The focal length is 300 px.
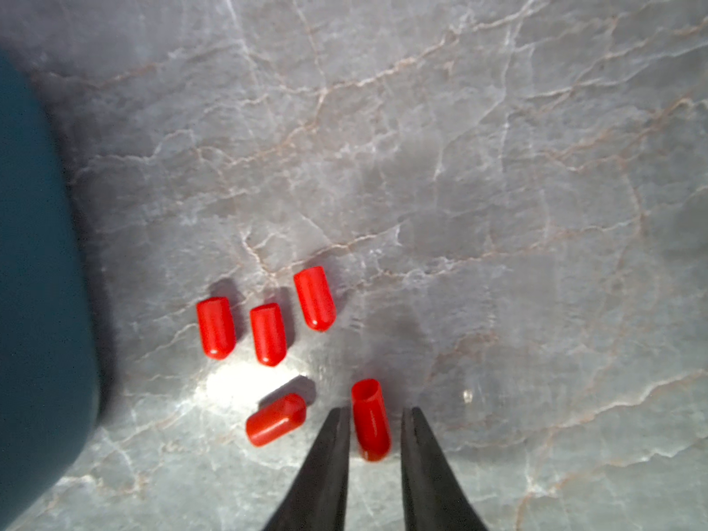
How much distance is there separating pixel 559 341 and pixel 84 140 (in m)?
0.161

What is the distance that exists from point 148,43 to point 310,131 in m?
0.054

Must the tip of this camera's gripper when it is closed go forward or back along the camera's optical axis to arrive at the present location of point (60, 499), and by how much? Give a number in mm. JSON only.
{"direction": "forward", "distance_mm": 23}

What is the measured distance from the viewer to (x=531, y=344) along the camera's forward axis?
93 mm

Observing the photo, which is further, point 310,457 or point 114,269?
point 114,269

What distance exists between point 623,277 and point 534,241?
30 mm

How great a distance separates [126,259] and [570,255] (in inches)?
5.58

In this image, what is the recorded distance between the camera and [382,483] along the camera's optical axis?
0.106 metres

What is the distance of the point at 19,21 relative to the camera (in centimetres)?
9.4

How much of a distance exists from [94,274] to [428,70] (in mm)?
122

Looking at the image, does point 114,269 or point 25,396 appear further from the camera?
point 114,269

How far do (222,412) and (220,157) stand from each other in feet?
0.262

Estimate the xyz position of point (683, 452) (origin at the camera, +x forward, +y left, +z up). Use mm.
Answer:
(94, -111, -58)

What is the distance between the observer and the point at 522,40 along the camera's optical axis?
0.266 ft

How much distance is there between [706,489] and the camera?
9.5cm

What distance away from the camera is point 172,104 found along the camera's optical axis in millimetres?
93

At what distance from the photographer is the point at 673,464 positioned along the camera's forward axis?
0.312ft

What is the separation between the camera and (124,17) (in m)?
0.091

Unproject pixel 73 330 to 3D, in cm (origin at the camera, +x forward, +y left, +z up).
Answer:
(9.5, 8.4, -1.8)

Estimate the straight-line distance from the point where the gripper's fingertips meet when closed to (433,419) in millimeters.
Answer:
21

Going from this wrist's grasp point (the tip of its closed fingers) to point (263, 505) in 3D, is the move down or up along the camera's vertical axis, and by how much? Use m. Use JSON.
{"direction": "down", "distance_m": 0.032}

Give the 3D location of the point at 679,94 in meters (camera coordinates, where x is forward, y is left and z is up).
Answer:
(0.079, -0.094, 0.046)

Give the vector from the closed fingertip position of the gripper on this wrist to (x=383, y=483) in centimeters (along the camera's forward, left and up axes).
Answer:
(1.0, -0.4, -2.3)

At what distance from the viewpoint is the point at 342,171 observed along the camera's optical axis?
0.299ft

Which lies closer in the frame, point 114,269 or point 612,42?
point 612,42
